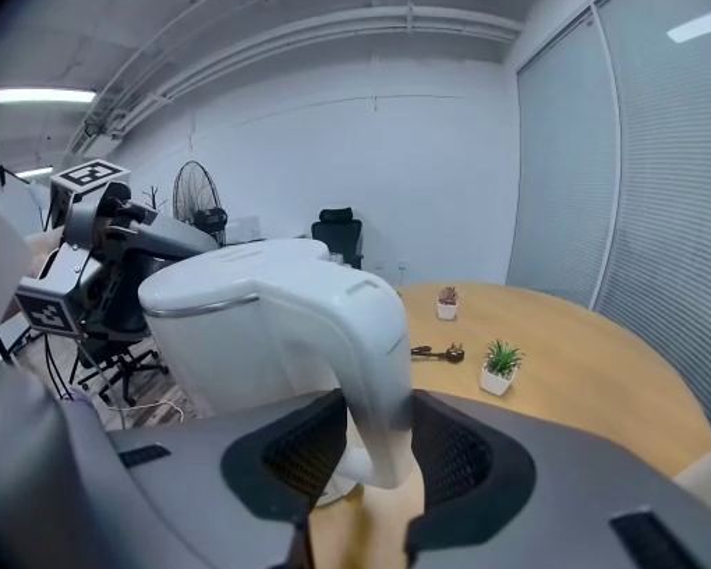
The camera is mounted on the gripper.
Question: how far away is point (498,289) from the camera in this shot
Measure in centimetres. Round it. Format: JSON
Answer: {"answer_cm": 68}

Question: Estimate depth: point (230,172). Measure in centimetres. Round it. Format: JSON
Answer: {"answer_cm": 227}

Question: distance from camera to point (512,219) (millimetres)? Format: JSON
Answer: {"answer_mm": 1676}

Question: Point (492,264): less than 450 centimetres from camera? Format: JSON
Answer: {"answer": true}

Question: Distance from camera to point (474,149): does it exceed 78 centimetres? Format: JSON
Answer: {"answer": true}

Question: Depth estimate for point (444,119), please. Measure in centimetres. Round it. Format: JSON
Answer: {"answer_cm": 162}

